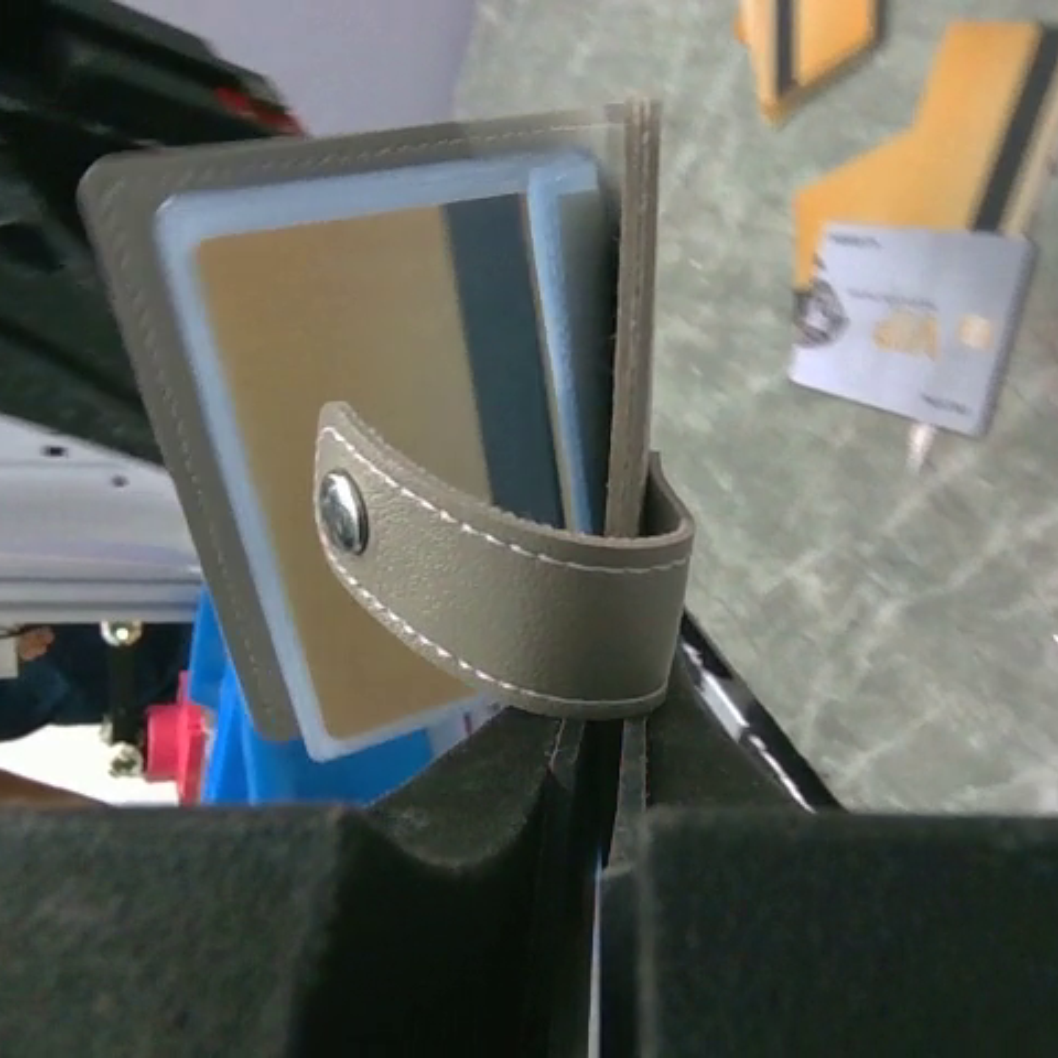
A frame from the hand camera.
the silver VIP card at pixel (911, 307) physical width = 53 mm
